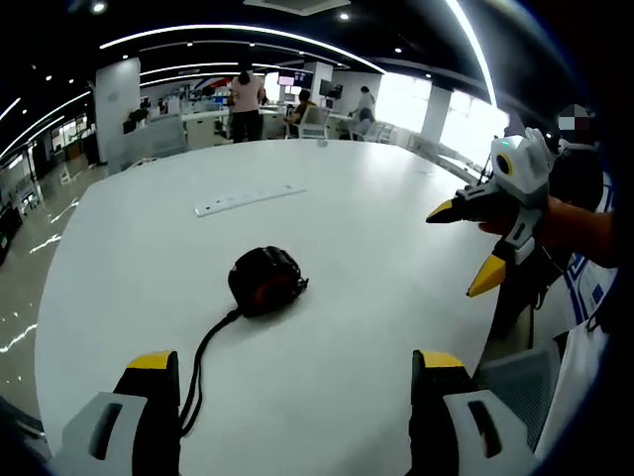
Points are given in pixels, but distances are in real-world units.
How far do you reckon the spot at (332, 390) is from the spot at (359, 175)? Tell me briefly. approx 28.2 in
I'd like the distance from the camera to the spot at (209, 361). Tell me briefly. Somewhere near 8.1 in.
What depth would a depth sensor at the camera report for the spot at (173, 221)? Tell me briefly. 15.3 in, roughly.
How far does the spot at (332, 390) lie from the point of view of this shot? Tell me briefly. Depth: 7.9 in.
please estimate depth for the spot at (320, 286)
Tell me briefly. Depth: 12.4 in.
What is the depth value of the spot at (263, 124)? Tell me briefly. Estimated at 106.9 in.
depth from camera for the spot at (271, 424)
Tell me briefly. About 6.4 in from the camera.
